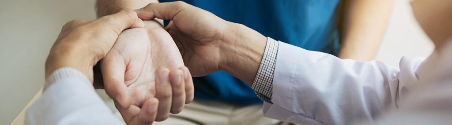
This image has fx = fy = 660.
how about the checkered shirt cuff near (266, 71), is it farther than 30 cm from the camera yes
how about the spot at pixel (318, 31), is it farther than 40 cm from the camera yes
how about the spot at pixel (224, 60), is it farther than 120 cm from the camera no
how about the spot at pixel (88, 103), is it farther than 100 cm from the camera no
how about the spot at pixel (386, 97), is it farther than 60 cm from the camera yes
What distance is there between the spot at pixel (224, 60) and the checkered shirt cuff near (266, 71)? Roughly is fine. 5 cm
